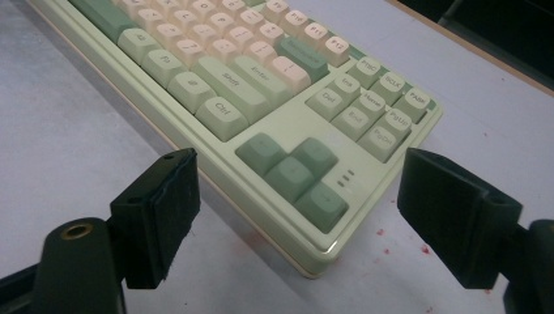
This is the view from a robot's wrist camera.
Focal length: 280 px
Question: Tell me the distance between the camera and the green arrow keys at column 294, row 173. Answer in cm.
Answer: The distance from the camera to the green arrow keys at column 294, row 173 is 13.0 centimetres.

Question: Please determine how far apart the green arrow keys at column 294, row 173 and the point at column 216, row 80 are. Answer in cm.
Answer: The point at column 216, row 80 lies at a distance from the green arrow keys at column 294, row 173 of about 6.9 centimetres.

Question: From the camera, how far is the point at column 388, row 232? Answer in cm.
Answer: From the viewpoint of this photo, the point at column 388, row 232 is 15.8 centimetres away.

